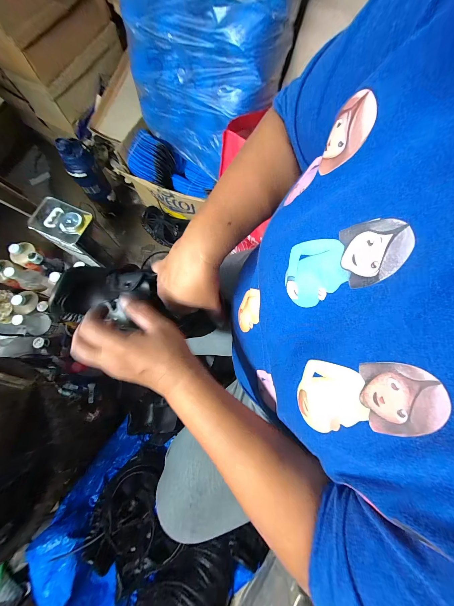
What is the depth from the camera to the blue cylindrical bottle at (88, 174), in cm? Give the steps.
Edges: (65, 138), (103, 202)
Actual size across the view: about 23.5 cm
Apparent size = sqrt((103 - 65)^2 + (202 - 138)^2) = 74 px
Focal length: about 230 px
Depth = focal length * actual size / apparent size = 230 * 23.5 / 74 = 73.0 cm
